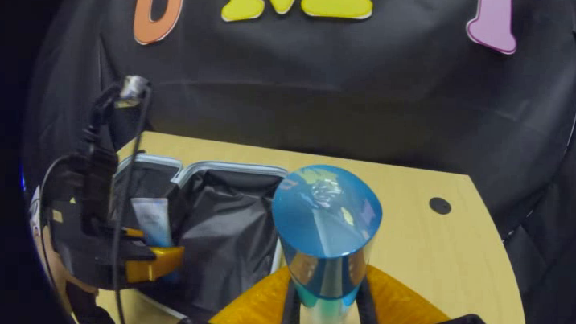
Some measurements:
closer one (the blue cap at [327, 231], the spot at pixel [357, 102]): The blue cap at [327, 231]
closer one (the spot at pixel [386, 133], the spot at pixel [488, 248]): The spot at pixel [488, 248]
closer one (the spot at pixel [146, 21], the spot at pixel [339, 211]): The spot at pixel [339, 211]
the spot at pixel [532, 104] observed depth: 452 mm
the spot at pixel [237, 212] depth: 446 mm
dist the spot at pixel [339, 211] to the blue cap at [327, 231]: 9 mm
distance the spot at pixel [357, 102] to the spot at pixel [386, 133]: 113 mm
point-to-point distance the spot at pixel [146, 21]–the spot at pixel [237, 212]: 624 mm
